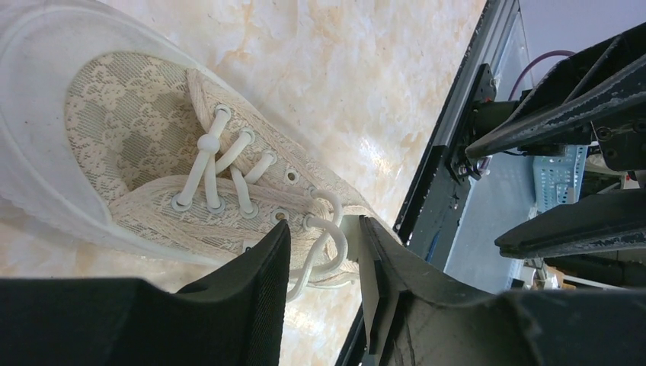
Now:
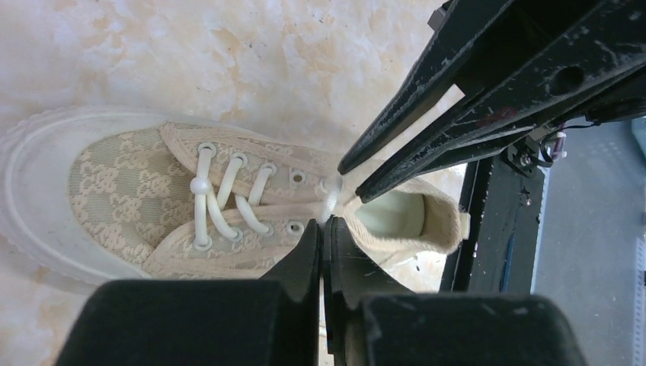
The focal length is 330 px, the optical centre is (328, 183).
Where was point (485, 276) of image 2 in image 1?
hidden
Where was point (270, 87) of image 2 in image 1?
[278, 38]
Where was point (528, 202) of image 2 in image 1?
[455, 206]
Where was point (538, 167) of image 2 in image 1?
[469, 178]
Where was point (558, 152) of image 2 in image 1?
[483, 169]
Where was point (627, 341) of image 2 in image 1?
hidden
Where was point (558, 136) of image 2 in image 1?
[487, 156]
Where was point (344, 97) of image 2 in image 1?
[339, 70]
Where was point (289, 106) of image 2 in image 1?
[290, 63]
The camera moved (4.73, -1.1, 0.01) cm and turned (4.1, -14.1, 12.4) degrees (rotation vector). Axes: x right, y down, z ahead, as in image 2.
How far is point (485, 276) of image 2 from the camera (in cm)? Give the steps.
Same point in image 1: hidden, so can't triangulate
Estimated depth ≈ 36.9 cm
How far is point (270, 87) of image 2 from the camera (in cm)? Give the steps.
Same point in image 1: (278, 38)
Lens distortion: small
Without the rotation = (278, 38) rotated by (-4.1, 14.1, -12.4) degrees = (333, 72)
Shift in x = 333 - 270 = 63 px
Pixels from centre = 333 - 328 = 5 px
Depth = (focal length · move right - pixels from centre · move ahead) / shift = (330 · 4.73 - 5 · 0.01) / 63 = (1560.9 - 0.05) / 63 = 1560.85 / 63 = 24.8 cm
